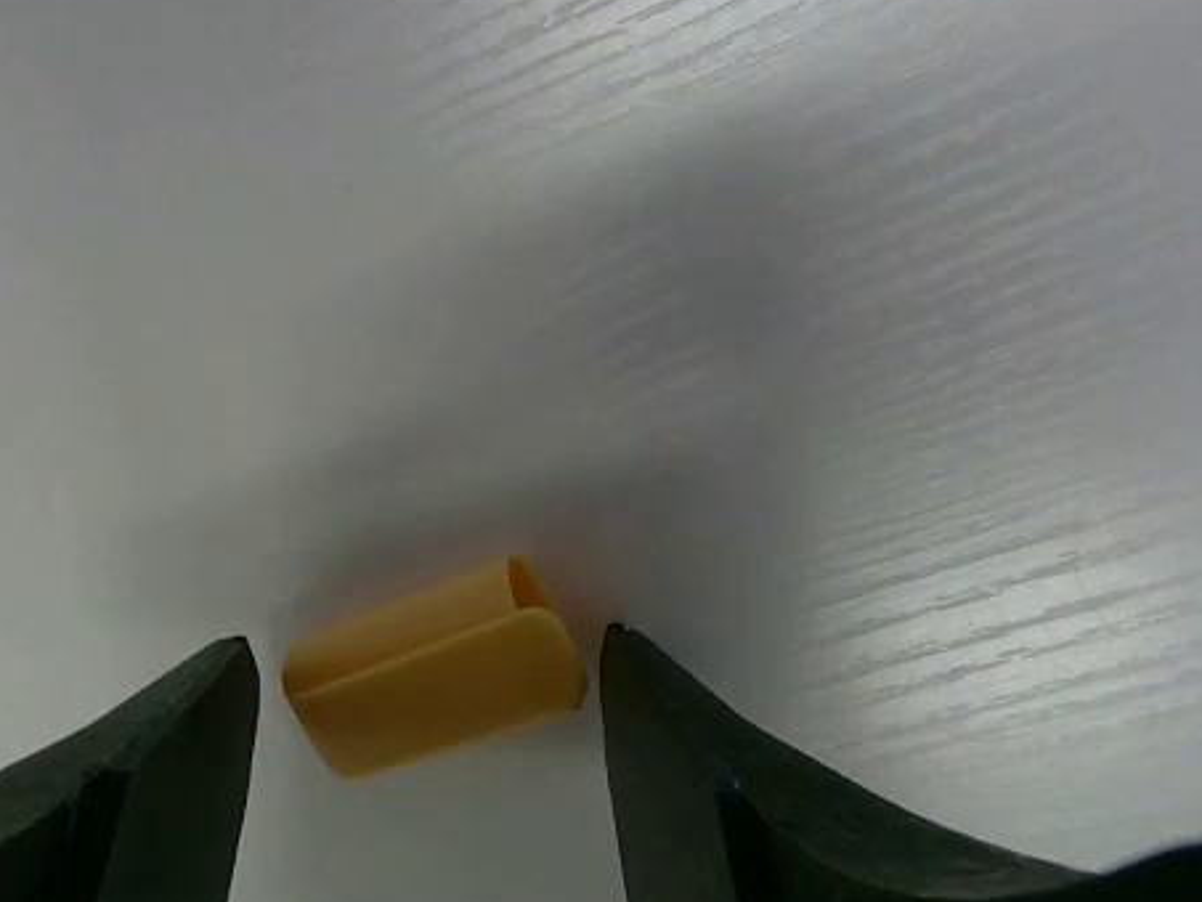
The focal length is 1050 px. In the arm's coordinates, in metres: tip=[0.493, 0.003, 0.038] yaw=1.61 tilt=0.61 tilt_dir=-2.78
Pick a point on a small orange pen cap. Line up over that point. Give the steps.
Small orange pen cap: pixel (428, 661)
Going straight down, the gripper lands at: (427, 655)
Offset right in the image ≈ 0.002 m
Offset up in the image ≈ 0.003 m
Image right, in the arm's axes = (cos(yaw), sin(yaw)) = (cos(1.61), sin(1.61)) = (-0.039, 0.999)
Image up, in the arm's axes = (-sin(yaw), cos(yaw)) = (-0.999, -0.039)
Move = offset right × image right + offset up × image up = 0.002 × (-0.039, 0.999) + 0.003 × (-0.999, -0.039) = (-0.003, 0.002) m
Goal = tip + move = (0.493, 0.003) + (-0.003, 0.002) = (0.490, 0.005) m
Length of the move = √((-0.003)² + 0.002²) = 0.004 m
Lined up before the move (within 0.02 m)? 0.004 < 0.02, so yes
